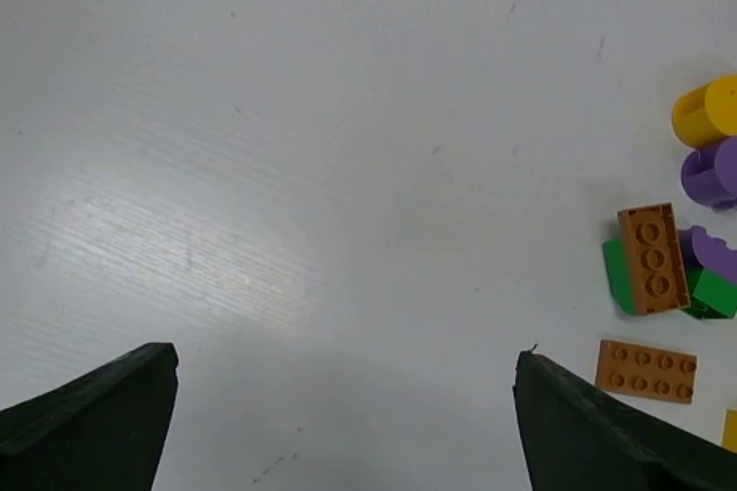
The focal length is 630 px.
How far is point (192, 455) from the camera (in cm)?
34.1
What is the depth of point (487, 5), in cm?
38.8
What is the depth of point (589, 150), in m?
0.396
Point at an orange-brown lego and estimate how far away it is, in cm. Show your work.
Location: (634, 370)
Edges: (642, 395), (650, 348)
Span in pixels = √((650 - 642)² + (395 - 348)²) = 48 px
Real span ≈ 3.0 cm
Depth = focal length · real span / span in pixels = 630 · 3.0 / 48 = 39.4 cm
